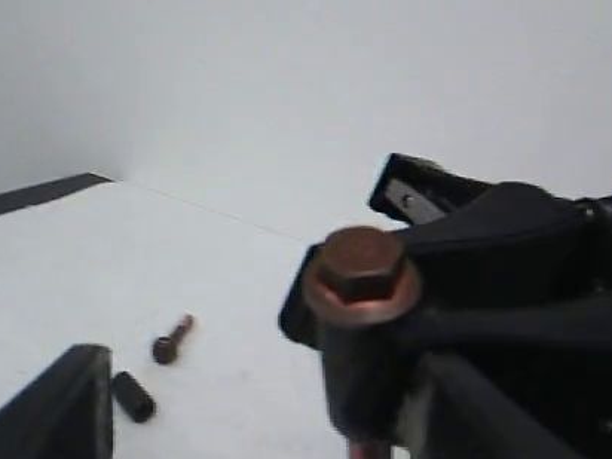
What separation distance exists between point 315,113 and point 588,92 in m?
0.25

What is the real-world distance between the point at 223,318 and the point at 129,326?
0.265ft

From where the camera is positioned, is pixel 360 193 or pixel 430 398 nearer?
pixel 430 398

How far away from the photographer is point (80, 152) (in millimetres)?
894

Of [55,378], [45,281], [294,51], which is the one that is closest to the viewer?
[55,378]

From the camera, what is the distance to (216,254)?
73.8 centimetres

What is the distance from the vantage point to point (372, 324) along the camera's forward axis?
0.417ft

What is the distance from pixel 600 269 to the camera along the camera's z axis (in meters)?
0.18

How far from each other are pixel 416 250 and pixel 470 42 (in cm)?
54.2

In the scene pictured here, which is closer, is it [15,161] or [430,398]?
[430,398]

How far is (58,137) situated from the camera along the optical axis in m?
0.90

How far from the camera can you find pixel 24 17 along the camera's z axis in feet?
2.83

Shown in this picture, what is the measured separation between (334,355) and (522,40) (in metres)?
0.56

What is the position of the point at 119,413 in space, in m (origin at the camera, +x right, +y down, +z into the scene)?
(-0.118, 0.117, 0.464)

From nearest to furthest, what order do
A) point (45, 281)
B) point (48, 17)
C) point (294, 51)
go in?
point (45, 281) → point (294, 51) → point (48, 17)

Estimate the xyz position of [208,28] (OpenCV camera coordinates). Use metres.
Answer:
(-0.102, -0.211, 0.761)

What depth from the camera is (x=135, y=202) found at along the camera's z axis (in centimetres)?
84.3

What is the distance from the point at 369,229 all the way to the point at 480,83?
557 millimetres

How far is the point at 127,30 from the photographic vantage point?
806 mm

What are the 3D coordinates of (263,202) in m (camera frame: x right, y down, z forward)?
(-0.047, -0.029, 0.802)

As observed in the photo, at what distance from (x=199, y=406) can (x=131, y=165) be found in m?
0.45

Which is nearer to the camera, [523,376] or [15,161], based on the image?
[523,376]

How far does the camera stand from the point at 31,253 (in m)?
0.66
